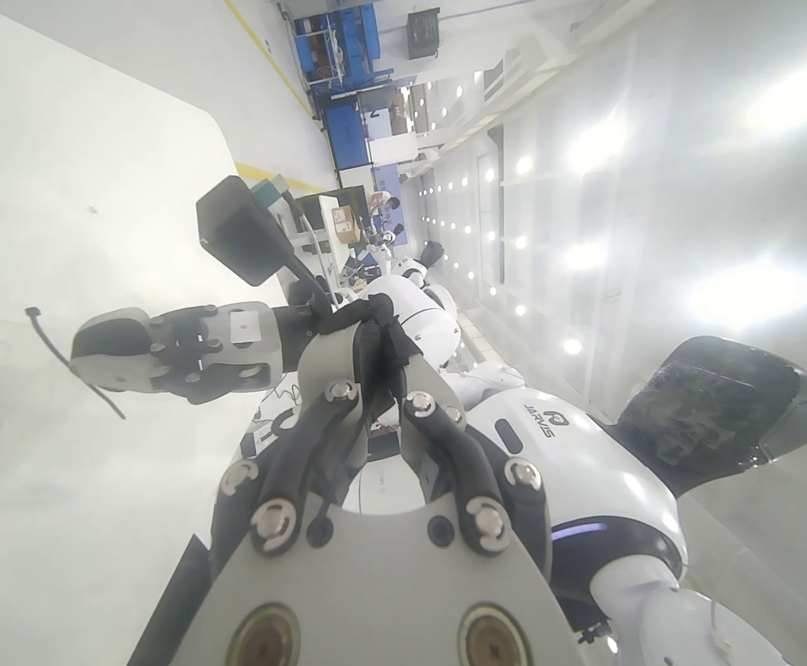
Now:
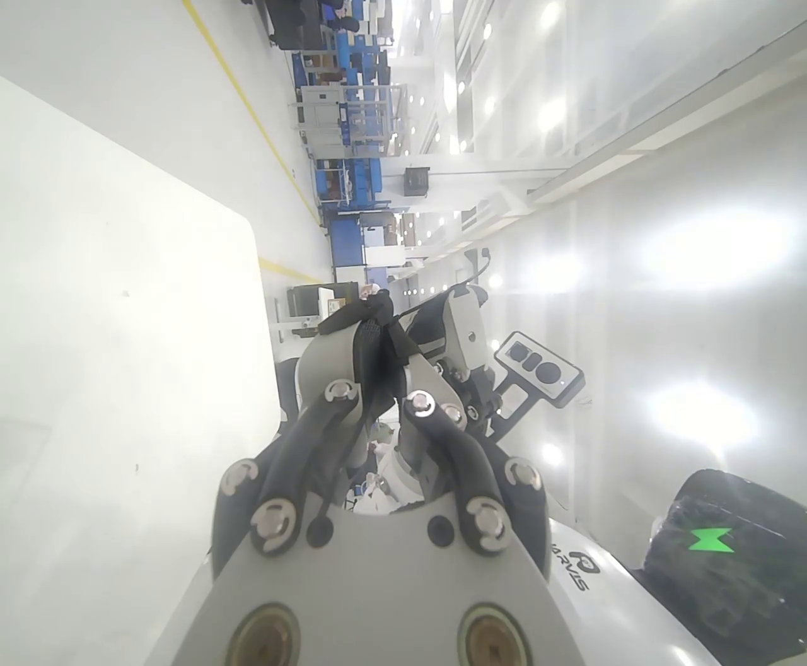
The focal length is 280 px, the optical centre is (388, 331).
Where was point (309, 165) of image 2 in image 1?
[286, 30]
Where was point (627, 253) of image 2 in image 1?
[695, 102]
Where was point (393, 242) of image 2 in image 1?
[402, 129]
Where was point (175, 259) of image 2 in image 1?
[137, 169]
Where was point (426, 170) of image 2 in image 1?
[435, 14]
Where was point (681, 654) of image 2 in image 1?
[629, 477]
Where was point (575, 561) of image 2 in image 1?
[547, 418]
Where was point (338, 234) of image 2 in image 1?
[336, 127]
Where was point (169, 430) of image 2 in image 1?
hidden
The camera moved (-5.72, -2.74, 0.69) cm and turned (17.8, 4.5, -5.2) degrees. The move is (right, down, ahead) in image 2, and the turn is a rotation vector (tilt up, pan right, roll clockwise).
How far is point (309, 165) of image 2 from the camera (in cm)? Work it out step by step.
Match in image 1: (286, 30)
Lens distortion: small
With the camera's turn undone = (286, 30) rotated by (-17.8, -4.5, 5.2) degrees = (306, 163)
Shift in x = 306 − 309 = -3 px, too small to triangulate
Depth ≈ 532.9 cm
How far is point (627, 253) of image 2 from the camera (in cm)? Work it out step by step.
Match in image 1: (695, 102)
Lens distortion: small
With the camera's turn undone = (695, 102) rotated by (-17.8, -4.5, 5.2) degrees = (622, 251)
Shift in x = 622 − 627 = -5 px, too small to triangulate
Depth ≈ 372.5 cm
